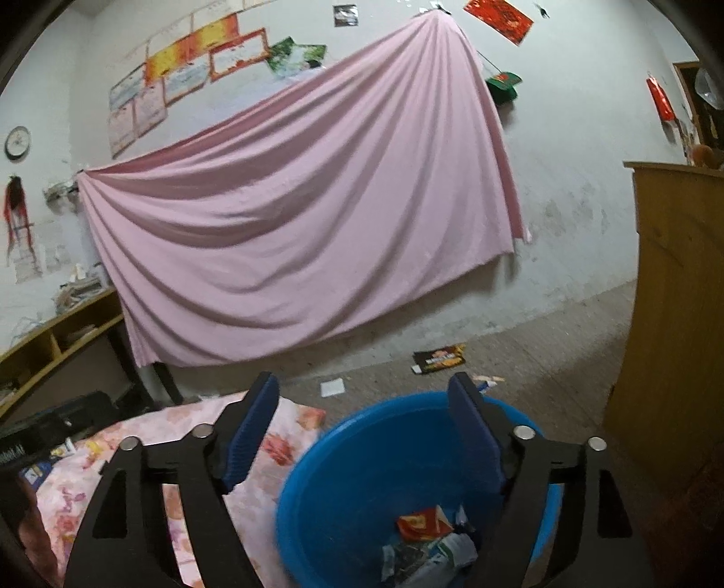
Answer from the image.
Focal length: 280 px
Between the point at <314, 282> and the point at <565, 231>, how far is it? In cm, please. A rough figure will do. The distance is about 116 cm.
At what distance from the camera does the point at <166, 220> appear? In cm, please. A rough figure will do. Close to 90 cm.
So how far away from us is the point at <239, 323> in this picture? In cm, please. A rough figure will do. About 101 cm from the camera.
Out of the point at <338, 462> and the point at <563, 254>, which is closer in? It looks like the point at <338, 462> is nearer.
